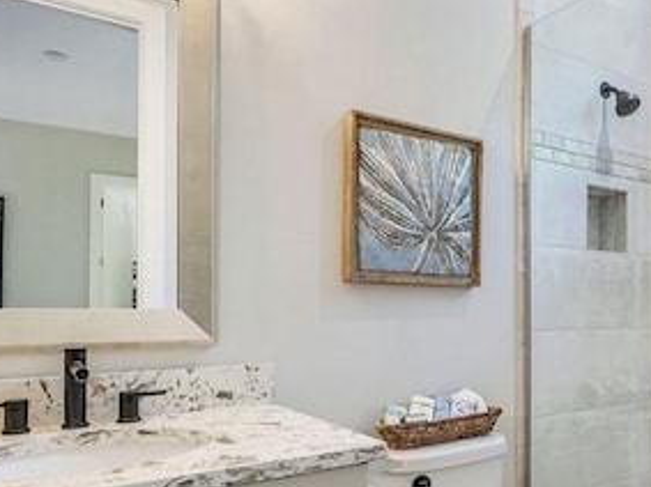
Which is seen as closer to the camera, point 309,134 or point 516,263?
point 309,134

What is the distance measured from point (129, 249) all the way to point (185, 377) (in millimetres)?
315

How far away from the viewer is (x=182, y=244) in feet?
5.24

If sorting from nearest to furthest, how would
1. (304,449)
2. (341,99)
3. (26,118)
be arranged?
(304,449) < (26,118) < (341,99)

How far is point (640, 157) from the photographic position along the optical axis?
2.10 meters

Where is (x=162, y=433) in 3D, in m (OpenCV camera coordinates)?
(-0.33, 0.40, 1.40)

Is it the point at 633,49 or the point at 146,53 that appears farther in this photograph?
the point at 633,49

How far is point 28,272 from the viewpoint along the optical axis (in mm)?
1467

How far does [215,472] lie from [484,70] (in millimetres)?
1550

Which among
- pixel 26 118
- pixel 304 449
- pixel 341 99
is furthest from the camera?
pixel 341 99

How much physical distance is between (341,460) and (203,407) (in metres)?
0.52

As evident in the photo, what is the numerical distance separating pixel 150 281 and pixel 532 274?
1.21 metres

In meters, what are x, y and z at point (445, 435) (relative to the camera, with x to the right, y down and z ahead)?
(0.32, 0.51, 1.66)

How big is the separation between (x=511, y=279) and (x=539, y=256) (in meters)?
0.13

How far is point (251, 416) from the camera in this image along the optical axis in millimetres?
1485

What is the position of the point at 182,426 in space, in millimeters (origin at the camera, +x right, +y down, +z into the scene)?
(-290, 394, 1425)

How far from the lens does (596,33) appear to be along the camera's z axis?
2160 millimetres

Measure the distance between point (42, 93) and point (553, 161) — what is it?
1.48 meters

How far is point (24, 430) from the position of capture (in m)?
1.36

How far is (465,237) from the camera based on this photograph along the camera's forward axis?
6.43 ft

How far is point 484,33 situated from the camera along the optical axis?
6.87ft

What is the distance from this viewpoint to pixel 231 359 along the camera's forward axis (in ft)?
5.34
